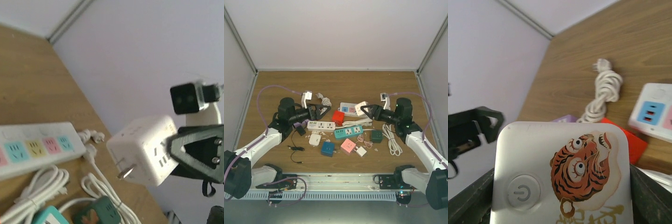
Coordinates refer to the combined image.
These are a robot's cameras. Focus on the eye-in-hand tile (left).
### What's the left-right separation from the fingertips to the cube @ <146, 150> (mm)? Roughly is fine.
48 mm right.

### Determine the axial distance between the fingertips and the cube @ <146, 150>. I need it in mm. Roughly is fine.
~123 mm.

